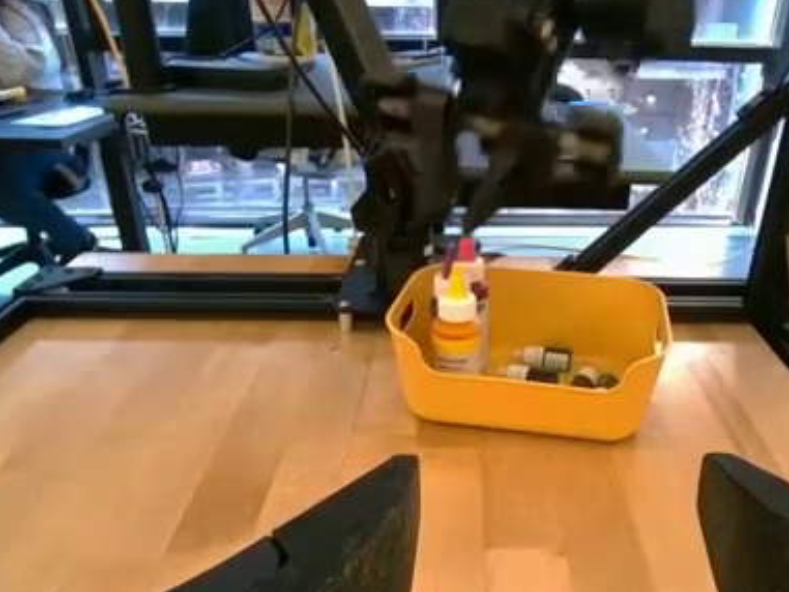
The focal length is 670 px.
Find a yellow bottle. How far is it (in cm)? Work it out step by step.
Position in the image: (454, 334)
Edges: (456, 268), (456, 371)
Apparent size = 371 - 268 = 103 px
True size ≈ 7.5 cm
Distance from the camera = focal length × true size / apparent size = 670 × 7.5 / 103 = 48.8 cm
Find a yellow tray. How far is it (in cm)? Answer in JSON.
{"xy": [591, 313], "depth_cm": 56.8}
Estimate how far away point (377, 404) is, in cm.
52.9
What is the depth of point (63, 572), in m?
0.37
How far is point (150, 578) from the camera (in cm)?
37.1
